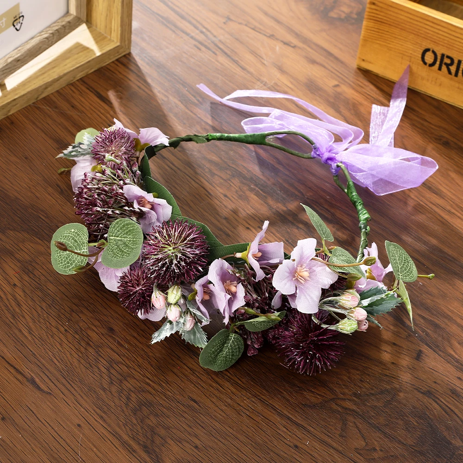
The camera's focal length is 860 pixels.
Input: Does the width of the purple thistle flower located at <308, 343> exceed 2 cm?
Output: yep
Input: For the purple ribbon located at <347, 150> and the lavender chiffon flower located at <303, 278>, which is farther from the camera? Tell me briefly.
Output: The purple ribbon, by depth.
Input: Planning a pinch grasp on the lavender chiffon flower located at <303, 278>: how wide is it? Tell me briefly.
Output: roughly 4.2 cm
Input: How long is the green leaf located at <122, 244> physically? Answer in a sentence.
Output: I make the green leaf located at <122, 244> about 3.0 cm.
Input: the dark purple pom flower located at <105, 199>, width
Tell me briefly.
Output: 4.7 cm or so.
